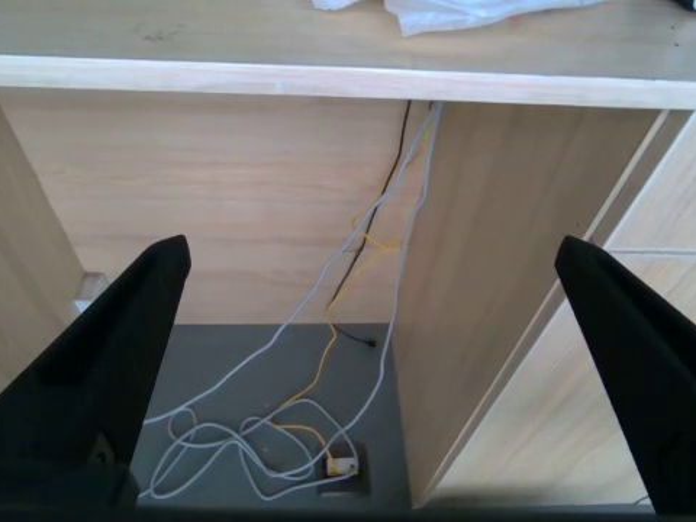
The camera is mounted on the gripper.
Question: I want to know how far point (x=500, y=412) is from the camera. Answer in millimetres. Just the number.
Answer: 611

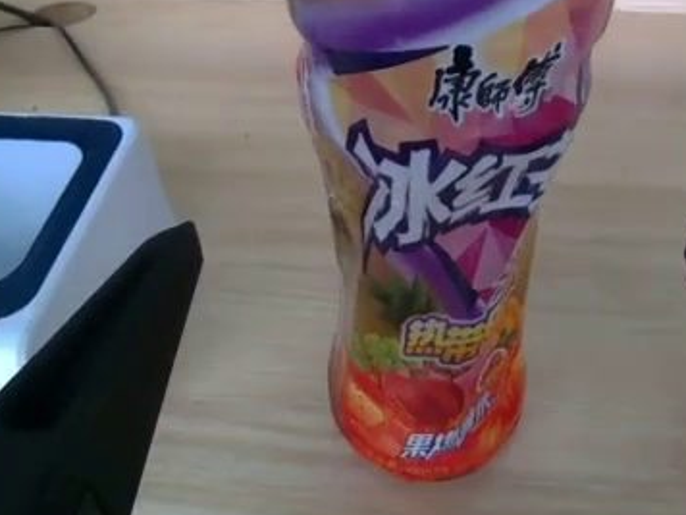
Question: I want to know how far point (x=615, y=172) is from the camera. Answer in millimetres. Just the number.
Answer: 324

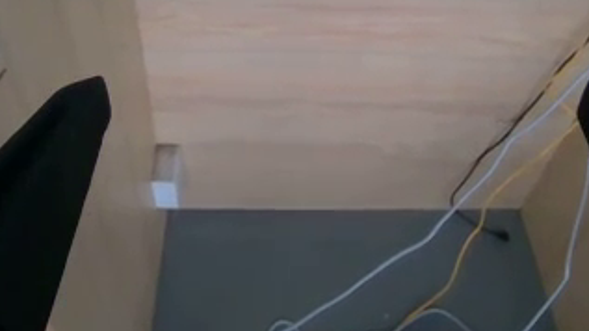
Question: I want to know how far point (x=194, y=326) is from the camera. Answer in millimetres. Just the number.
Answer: 1152

